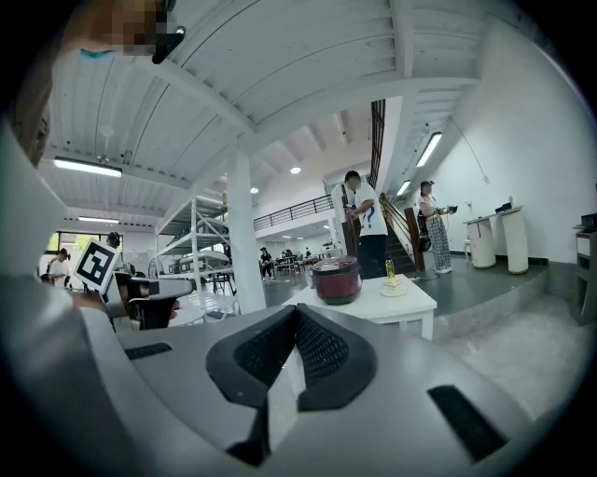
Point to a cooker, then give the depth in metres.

336,280, 0.66 m

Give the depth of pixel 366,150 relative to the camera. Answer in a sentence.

Seen from the camera, pixel 366,150 lies at a depth of 6.27 m.

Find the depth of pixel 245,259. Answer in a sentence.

Judging by eye, pixel 245,259 is 1.64 m from the camera.

